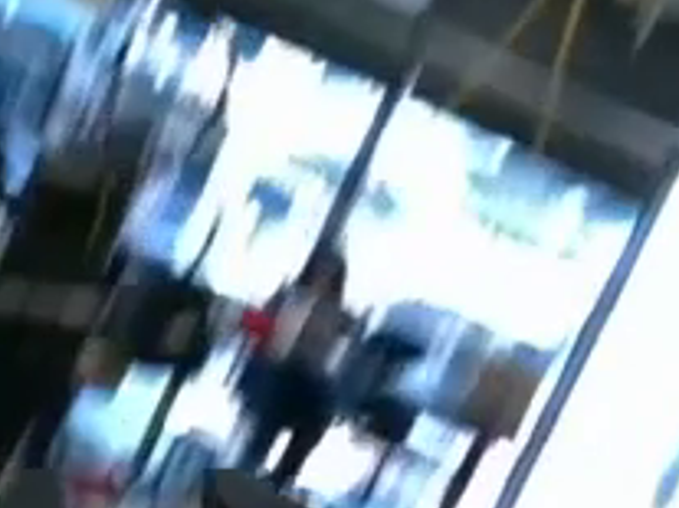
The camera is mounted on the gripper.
Prompt: Can you tell me which is farther away, the spot at <644, 444> or the spot at <57, 24>?
(A) the spot at <644, 444>
(B) the spot at <57, 24>
Response: (A)

Prompt: How far is the spot at <375, 132> from where the picture was taken?
(A) 3.84 meters
(B) 6.43 meters
Response: (A)

Prompt: Estimate the distance that separates the spot at <418, 162> and the spot at <375, 132>.
(A) 0.09 meters
(B) 0.19 meters
Response: (B)

Prompt: What distance separates the spot at <549, 358> from the camera?
(A) 2.60 meters
(B) 4.10 meters
Response: (B)

Prompt: dist the spot at <198, 67> to the spot at <644, 444>?
(A) 1.46 meters
(B) 1.02 meters
(C) 2.08 meters
Response: (C)

Prompt: the camera and the spot at <198, 67> more than 3 meters apart?
(A) Yes
(B) No
Response: (A)

Prompt: Estimate how far from the lens the spot at <418, 162> is.
(A) 2.29 meters
(B) 3.91 meters
Response: (B)

